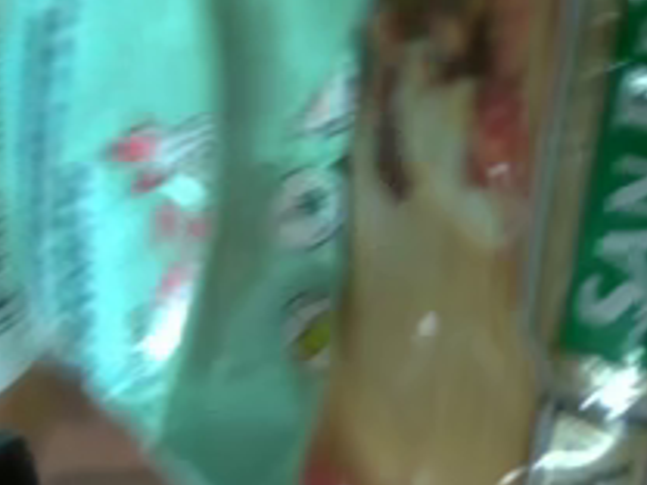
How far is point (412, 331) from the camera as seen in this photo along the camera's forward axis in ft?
0.440

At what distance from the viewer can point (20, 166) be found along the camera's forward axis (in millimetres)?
153

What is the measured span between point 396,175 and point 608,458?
44mm

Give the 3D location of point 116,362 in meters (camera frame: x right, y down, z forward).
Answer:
(-0.028, 0.016, 0.153)

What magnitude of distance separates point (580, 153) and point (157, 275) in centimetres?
6.1

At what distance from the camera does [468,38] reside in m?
0.113

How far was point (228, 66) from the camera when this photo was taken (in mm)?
123

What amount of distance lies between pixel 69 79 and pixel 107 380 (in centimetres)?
4.5

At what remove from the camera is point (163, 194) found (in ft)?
0.442

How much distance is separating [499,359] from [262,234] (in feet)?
0.114

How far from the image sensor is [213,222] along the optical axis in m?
0.135

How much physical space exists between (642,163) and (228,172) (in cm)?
5.2

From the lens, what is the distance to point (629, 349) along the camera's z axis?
11.7 cm

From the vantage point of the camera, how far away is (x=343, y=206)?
0.134 metres

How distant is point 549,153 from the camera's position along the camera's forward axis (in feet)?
0.365

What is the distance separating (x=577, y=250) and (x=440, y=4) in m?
0.032

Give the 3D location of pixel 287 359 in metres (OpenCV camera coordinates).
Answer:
(-0.004, 0.016, 0.149)

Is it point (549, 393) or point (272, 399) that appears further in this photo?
point (272, 399)

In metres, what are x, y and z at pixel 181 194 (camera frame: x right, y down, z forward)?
(-0.017, -0.006, 0.133)
